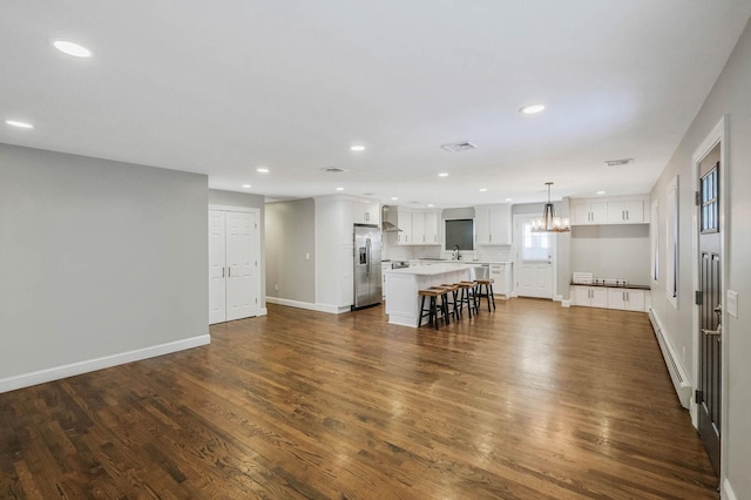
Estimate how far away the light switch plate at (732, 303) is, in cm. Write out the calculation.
Edges: (731, 290), (731, 316)
Actual size ≈ 13.7 cm
Apparent size = 316 − 290 = 26 px
Focal length ≈ 360 px
Depth = focal length × actual size / apparent size = 360 × 13.7 / 26 = 189.7 cm
